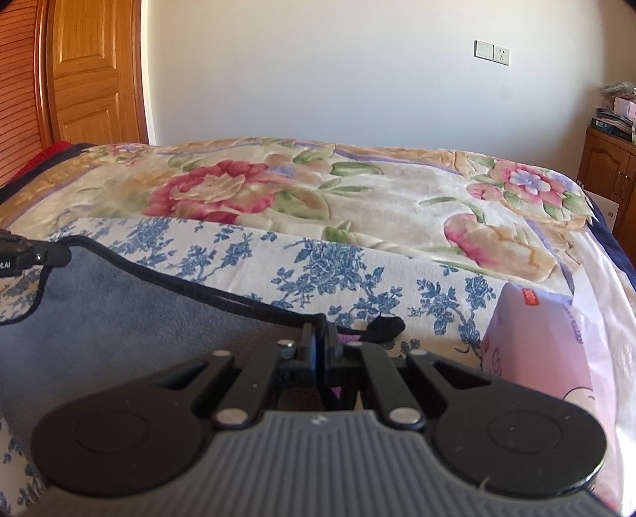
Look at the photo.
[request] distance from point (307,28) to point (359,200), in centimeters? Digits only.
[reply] 116.6
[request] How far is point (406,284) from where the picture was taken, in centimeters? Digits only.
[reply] 23.7
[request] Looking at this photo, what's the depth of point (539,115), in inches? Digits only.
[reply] 37.2
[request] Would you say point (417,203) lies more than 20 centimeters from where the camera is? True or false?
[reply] true
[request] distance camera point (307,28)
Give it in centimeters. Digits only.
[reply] 104.3
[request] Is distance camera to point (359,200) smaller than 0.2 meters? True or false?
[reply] false
